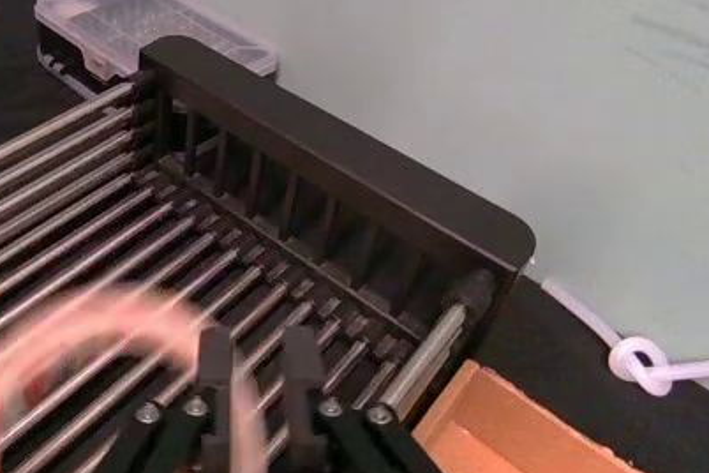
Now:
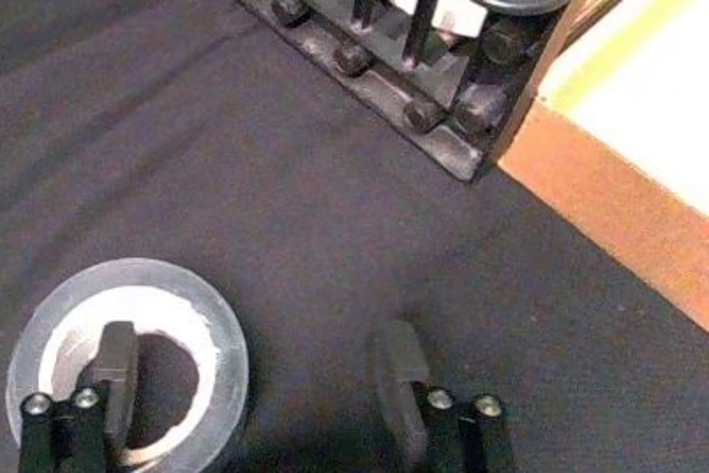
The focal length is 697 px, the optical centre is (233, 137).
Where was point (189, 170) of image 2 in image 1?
out of view
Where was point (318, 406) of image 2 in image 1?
out of view
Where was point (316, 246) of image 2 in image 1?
out of view
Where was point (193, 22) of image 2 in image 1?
out of view
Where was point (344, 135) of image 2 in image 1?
out of view
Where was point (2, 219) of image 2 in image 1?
out of view
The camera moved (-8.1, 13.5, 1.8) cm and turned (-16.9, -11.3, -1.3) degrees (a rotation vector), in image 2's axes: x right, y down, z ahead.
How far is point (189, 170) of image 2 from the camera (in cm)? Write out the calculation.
Match in image 1: out of view, so can't triangulate
Depth ≈ 23.1 cm
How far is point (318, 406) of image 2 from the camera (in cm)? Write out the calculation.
Match in image 1: out of view, so can't triangulate
Depth ≈ 18.6 cm
